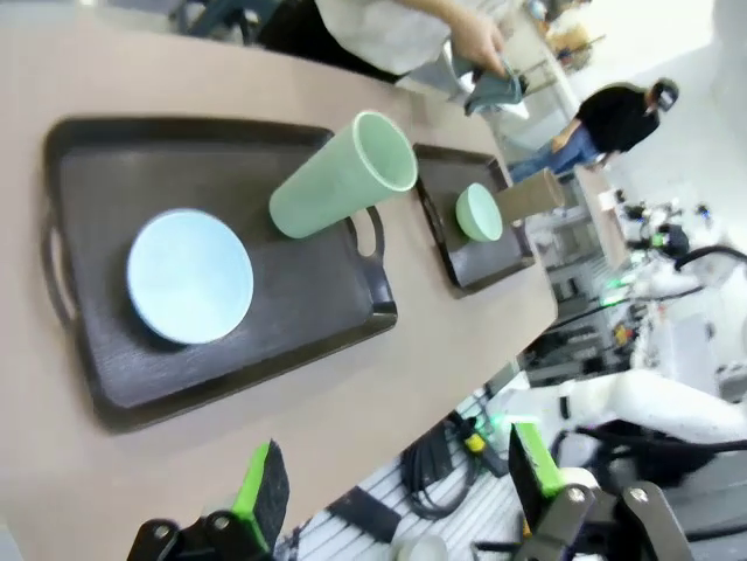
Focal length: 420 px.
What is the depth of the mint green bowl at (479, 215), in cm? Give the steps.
Actual size ≈ 10.9 cm
Edges: (465, 189), (490, 239)
Size in pixels = √((490 − 465)² + (239 − 189)²) = 56 px
Depth = focal length × actual size / size in pixels = 420 × 10.9 / 56 = 81.8 cm
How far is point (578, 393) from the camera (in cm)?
89.1
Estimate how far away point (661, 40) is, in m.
2.65
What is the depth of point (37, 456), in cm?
24.5
